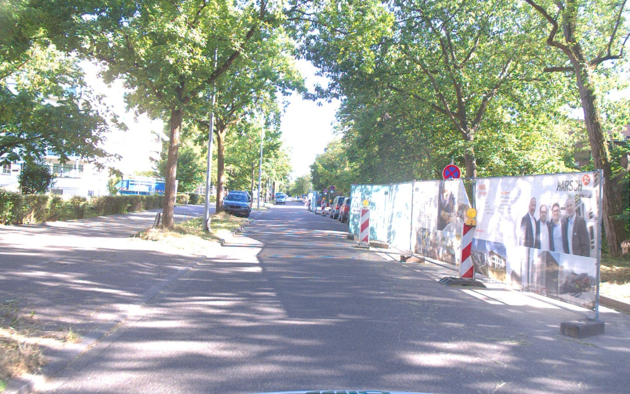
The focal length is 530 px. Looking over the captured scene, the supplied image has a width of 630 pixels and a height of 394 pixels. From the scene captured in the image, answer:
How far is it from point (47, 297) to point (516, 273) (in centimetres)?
696

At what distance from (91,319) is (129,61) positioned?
8691 mm

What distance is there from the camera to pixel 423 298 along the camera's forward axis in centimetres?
828

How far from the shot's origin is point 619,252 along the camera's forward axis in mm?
14777

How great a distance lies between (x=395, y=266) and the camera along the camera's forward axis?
40.2ft

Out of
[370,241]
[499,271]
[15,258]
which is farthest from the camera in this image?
[370,241]

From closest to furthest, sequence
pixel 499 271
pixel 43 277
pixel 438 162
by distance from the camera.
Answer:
pixel 43 277 → pixel 499 271 → pixel 438 162

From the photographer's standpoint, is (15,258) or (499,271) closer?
(499,271)

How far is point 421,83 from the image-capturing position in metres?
26.5

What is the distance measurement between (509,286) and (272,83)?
63.8 feet

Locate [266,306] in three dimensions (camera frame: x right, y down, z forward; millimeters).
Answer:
(-748, 1490, 7372)

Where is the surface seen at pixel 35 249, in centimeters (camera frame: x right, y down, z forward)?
(-601, 112, 1119)

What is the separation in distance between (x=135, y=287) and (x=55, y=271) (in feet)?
5.13

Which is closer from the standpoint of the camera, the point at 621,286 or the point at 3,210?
the point at 621,286

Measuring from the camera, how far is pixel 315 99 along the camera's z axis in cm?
2157

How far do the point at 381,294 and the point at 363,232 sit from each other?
8.44m

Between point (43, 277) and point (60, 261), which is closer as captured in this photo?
point (43, 277)

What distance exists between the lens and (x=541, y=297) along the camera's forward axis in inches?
358

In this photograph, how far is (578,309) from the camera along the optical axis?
723cm

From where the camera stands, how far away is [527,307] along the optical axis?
26.7ft

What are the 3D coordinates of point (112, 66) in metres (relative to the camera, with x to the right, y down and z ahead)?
(-6.34, -3.69, 16.17)

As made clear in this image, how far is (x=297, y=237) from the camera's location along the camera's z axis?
19.7m

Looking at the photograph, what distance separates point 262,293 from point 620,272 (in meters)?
7.85
